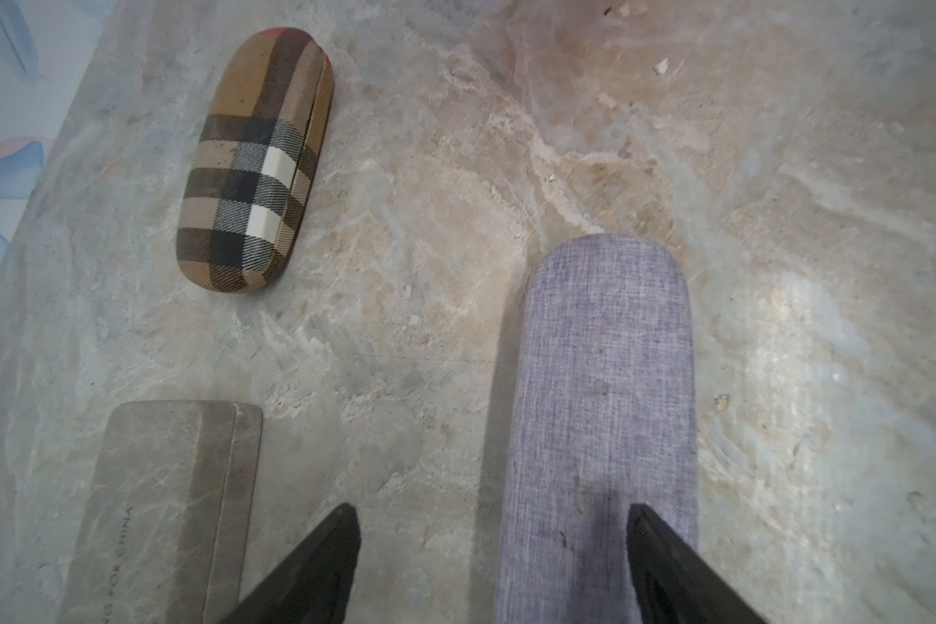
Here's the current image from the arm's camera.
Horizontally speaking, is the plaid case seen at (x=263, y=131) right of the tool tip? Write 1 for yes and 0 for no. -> 0
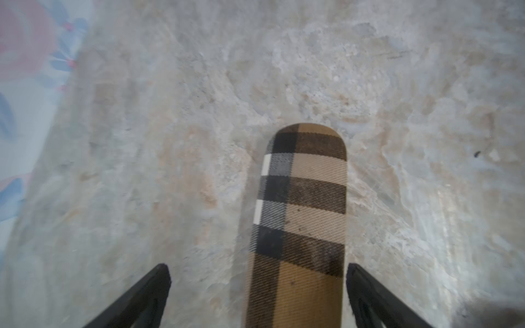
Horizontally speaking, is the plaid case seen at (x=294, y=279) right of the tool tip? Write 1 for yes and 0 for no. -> 1
